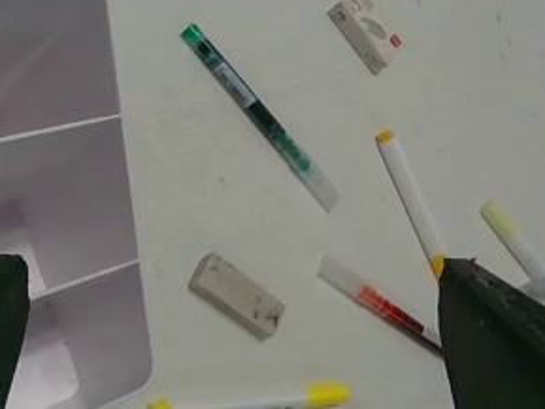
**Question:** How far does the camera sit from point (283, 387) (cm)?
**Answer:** It's about 41.1 cm away.

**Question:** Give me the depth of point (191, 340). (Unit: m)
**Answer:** I'd estimate 0.385 m.

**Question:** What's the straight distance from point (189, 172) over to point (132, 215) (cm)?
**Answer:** My estimate is 14.3 cm.

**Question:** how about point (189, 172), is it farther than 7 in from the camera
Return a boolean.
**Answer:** true

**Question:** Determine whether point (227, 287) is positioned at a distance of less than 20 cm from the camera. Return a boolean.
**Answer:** false

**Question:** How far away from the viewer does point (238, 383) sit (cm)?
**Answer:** Roughly 39.5 cm from the viewpoint.

